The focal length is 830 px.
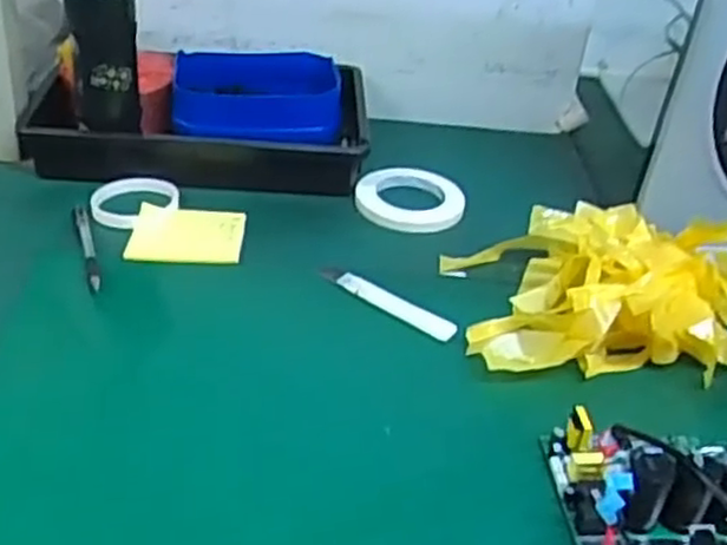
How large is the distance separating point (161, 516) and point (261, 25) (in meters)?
0.702

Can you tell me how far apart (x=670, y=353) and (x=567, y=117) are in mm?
505

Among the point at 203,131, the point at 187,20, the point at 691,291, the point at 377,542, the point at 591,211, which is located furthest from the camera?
the point at 187,20

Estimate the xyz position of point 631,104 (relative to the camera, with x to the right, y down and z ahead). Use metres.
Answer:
(0.375, -0.235, 1.175)

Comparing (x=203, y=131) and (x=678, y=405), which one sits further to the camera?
(x=203, y=131)

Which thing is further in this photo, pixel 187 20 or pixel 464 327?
pixel 187 20

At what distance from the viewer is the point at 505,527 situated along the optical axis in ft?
1.821

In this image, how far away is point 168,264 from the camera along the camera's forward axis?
0.771 meters

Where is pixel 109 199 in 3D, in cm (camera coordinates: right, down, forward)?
(-26.4, -7.6, 85.3)

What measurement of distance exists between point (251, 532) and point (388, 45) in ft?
2.292

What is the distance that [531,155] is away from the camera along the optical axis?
1.079 meters

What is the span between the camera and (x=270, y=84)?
1.018m

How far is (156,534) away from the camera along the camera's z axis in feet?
1.744

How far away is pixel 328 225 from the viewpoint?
0.867 metres

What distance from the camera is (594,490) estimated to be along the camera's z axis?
21.92 inches

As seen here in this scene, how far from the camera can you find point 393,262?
810 mm

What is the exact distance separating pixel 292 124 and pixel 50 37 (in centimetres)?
36.0

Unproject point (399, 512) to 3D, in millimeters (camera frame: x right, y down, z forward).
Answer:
(24, 162, 561)

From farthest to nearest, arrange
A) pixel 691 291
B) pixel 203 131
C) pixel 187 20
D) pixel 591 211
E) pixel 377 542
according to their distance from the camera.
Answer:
pixel 187 20, pixel 203 131, pixel 591 211, pixel 691 291, pixel 377 542

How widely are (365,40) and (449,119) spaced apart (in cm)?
15.7

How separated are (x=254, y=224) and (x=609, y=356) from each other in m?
0.368

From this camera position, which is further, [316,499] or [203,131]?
[203,131]

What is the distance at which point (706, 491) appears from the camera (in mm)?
545
